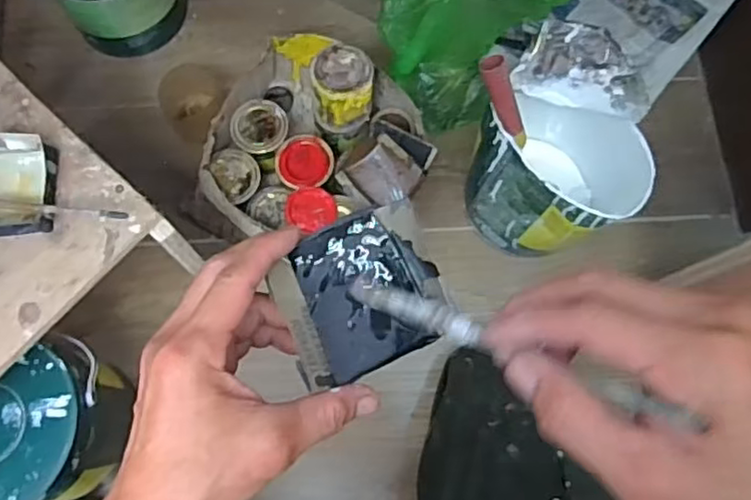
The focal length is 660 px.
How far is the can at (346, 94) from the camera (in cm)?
81.3
